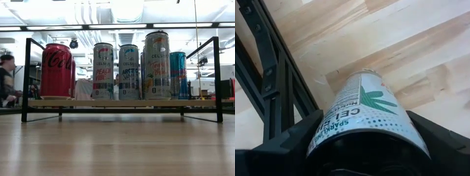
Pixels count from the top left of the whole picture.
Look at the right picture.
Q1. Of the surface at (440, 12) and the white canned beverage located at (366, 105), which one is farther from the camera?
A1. The surface at (440, 12)

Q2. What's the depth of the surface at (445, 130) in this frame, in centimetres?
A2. 7.7 centimetres

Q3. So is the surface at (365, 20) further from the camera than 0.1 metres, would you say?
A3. Yes

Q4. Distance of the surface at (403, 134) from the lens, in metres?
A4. 0.062 metres

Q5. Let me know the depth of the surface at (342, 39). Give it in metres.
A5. 0.201 metres

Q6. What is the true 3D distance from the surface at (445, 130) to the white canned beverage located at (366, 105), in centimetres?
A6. 4.0 centimetres

